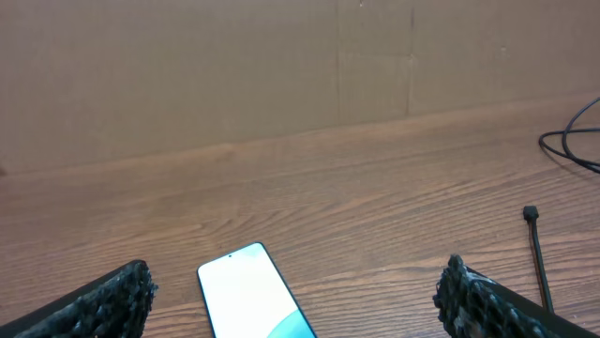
Operator: How far must you still advance to be level with the phone, in centimeters? Leave out the unit.
Robot: 12.0
Operator: can u tell if the phone is left or right of gripper
Robot: left
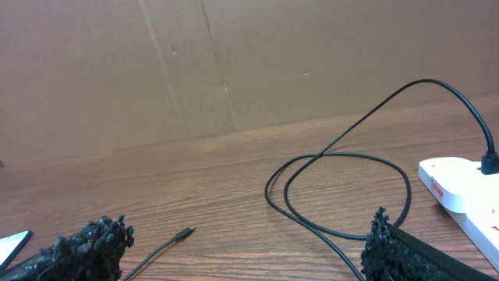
Operator: How far must you still advance to be level with the white power strip, in centimeters? Leave out the unit.
Robot: 14.1
Operator: can u tell if the white power strip is left or right of gripper
Robot: right
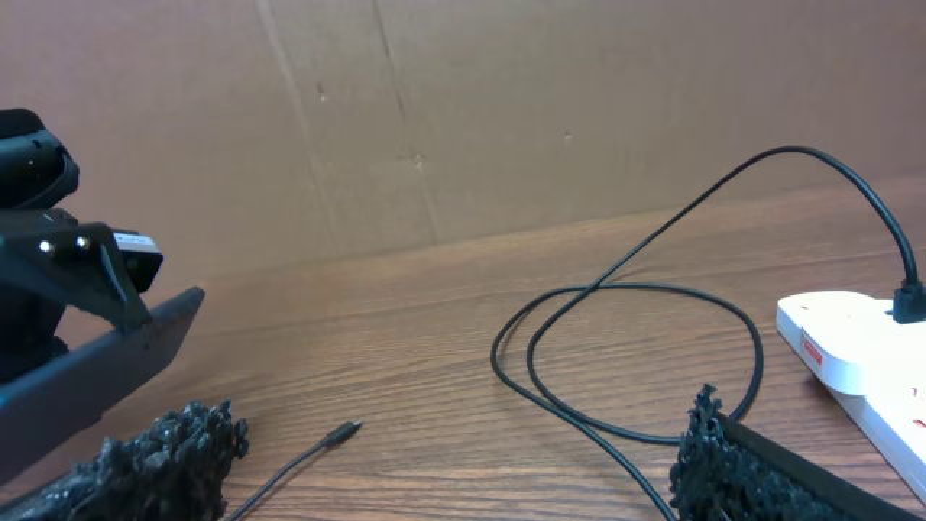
Operator: How far must you still advance to be level with the white power strip, in centimeters? Leave out the unit.
Robot: 14.3
Operator: can u tell if the white power strip is left or right of gripper
Robot: right
